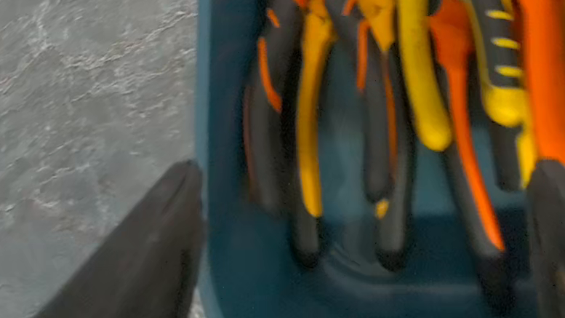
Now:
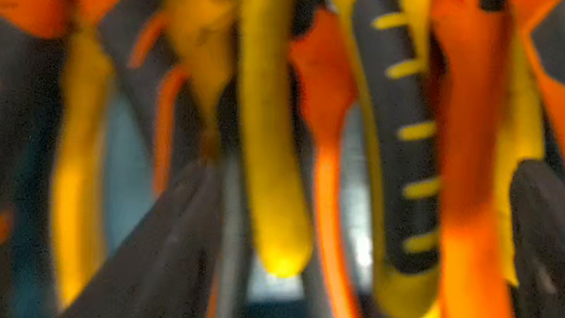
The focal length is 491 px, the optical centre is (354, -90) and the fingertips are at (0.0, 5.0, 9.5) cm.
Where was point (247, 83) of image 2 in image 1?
[404, 36]
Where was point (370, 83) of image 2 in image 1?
out of view
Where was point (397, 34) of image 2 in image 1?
out of view
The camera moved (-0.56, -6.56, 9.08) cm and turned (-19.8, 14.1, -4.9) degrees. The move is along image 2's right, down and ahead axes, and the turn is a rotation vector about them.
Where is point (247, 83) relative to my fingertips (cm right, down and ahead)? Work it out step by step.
In image 1: (404, 36)
Lens distortion: small
Corrected for the turn = (404, 36) rotated by (19.8, -14.1, 4.9) degrees = (278, -138)
Shift in y = -138 − 83 = -221 px
Pixels from centre = -138 − (-90) = -48 px
Depth = (focal length × move down − pixels from centre × move ahead) ÷ shift = (491 × (-6.56) − (-48) × 9.08) ÷ (-221) = (-3220.96 − (-435.84)) ÷ (-221) = -2785.12 ÷ (-221) = 12.6 cm
Right of the camera ≈ -2.8 cm
Down from the camera ≈ 4.1 cm
From the fingertips = (right, down, depth) − fingertips = (-2.8, 4.1, 12.6) − (0.0, 5.0, 9.5) = (-2.8, -0.9, 3.1) cm
Between the fingers? no
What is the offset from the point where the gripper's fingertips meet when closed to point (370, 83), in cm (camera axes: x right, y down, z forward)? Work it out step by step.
In image 1: out of view, so can't triangulate
Estimated depth ≈ 9.8 cm
Right of the camera ≈ 0.3 cm
Down from the camera ≈ 3.2 cm
From the fingertips = (right, down, depth) − fingertips = (0.3, 3.2, 9.8) − (0.0, 5.0, 9.5) = (0.3, -1.8, 0.3) cm
Between the fingers? maybe
